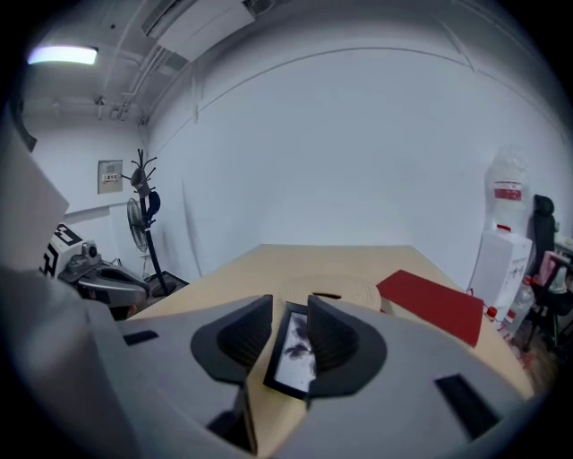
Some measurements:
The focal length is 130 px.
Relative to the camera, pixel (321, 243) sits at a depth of 84.4 cm.
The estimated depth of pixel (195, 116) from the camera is 101.8 cm.
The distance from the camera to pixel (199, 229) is 129.9 cm.
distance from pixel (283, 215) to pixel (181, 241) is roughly 155.4 cm
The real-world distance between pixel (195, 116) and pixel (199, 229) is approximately 123.4 cm.
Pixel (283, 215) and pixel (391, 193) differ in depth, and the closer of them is pixel (391, 193).
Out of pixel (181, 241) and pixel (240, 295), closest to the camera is pixel (240, 295).
